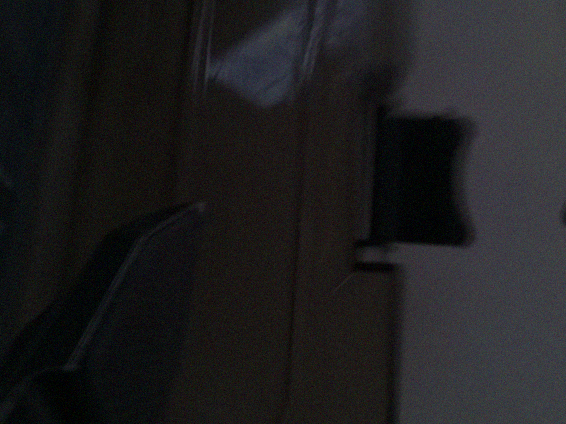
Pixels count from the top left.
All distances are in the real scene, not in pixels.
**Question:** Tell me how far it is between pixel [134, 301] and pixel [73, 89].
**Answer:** About 89 mm.

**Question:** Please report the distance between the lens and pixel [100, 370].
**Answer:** Estimated at 62 mm.

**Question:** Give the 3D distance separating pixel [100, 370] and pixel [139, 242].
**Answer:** It comes to 18 mm.

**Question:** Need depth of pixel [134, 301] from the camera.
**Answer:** Somewhere near 70 mm.

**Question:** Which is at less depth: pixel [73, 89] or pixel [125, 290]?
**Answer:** Pixel [125, 290], I think.

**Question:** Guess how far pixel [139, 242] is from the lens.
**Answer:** It's roughly 74 mm from the lens.

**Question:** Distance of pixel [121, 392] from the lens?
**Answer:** Close to 67 mm.

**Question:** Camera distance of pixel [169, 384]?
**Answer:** Around 84 mm.

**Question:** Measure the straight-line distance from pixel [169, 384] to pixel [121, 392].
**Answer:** I get 18 mm.

